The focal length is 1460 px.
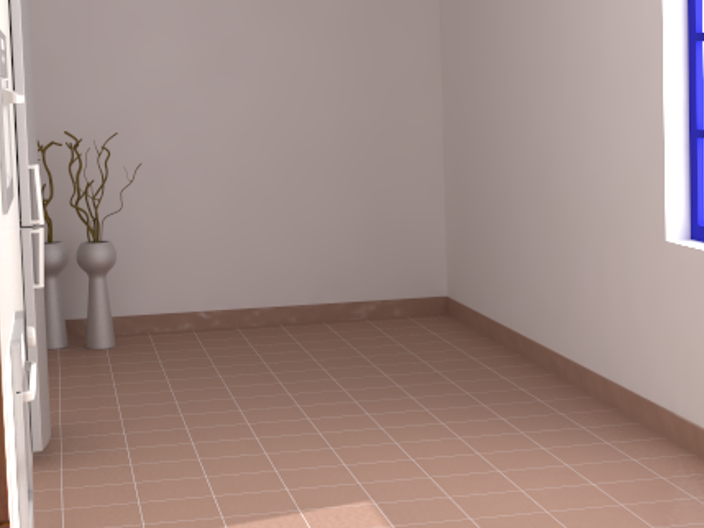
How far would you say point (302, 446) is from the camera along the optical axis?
529 cm

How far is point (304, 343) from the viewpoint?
7.38m

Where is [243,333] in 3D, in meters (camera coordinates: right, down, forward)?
(-0.57, 0.37, 7.73)

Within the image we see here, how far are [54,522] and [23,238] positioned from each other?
1.05 m

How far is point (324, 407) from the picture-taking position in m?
5.91

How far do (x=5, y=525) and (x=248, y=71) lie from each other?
4963 millimetres

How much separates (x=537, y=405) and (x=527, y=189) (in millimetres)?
1236

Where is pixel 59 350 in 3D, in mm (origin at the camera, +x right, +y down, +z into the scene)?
(-1484, 436, 7410)

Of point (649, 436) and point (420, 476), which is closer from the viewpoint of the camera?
point (420, 476)

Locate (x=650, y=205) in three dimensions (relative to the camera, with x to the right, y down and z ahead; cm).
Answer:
(109, -21, 529)

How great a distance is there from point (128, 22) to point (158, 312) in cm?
156

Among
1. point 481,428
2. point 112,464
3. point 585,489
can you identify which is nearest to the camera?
point 585,489

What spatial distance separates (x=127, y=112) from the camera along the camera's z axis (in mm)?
7694

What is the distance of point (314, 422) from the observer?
566 cm

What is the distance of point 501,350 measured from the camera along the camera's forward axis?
7033 mm

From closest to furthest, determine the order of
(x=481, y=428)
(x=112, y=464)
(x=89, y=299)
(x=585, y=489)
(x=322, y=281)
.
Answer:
(x=585, y=489) < (x=112, y=464) < (x=481, y=428) < (x=89, y=299) < (x=322, y=281)

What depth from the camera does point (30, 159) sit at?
5014 millimetres

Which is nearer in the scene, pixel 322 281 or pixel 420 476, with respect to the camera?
pixel 420 476

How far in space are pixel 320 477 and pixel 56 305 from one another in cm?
297

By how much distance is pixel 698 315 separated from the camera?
495 cm

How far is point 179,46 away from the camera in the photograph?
7.71 metres

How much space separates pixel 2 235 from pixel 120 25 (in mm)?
4363

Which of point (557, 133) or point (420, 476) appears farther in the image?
point (557, 133)
